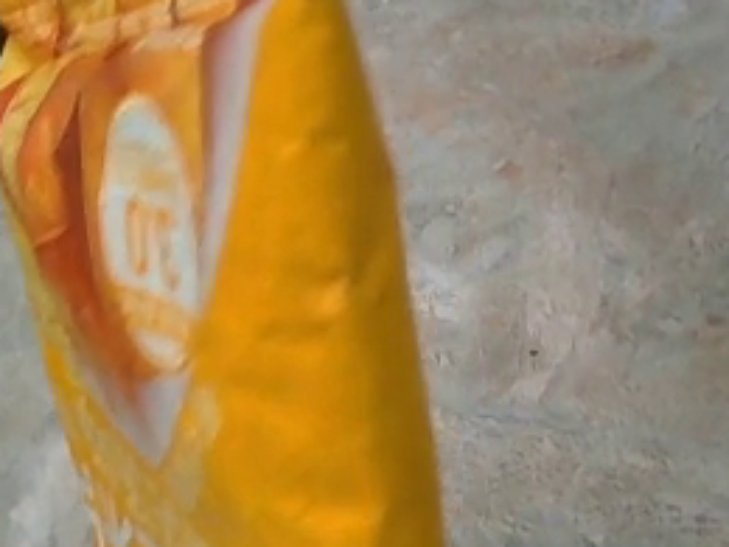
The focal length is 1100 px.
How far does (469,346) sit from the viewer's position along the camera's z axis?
1.084 feet

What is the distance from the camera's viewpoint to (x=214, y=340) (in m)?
0.07

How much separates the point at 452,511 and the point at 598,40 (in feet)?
0.60

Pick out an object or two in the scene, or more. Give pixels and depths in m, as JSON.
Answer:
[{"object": "packet", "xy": [250, 542], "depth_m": 0.077}]

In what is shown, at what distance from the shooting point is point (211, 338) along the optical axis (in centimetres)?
7.4

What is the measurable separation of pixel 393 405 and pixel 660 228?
27.7 cm

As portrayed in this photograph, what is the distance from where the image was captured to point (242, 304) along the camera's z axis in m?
0.07

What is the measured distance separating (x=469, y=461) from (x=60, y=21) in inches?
8.73

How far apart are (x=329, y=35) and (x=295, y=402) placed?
0.91 inches

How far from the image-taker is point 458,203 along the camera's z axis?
0.37 metres

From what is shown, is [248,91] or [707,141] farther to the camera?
[707,141]

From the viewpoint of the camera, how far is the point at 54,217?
100mm

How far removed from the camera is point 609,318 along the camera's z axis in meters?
0.32

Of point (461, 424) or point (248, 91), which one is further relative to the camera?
point (461, 424)

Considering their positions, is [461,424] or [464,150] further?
[464,150]

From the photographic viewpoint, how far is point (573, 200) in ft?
1.15

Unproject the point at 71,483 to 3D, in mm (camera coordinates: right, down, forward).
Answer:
(-95, 68, 354)

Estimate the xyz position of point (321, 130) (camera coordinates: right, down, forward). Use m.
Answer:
(-0.003, -0.008, 0.065)
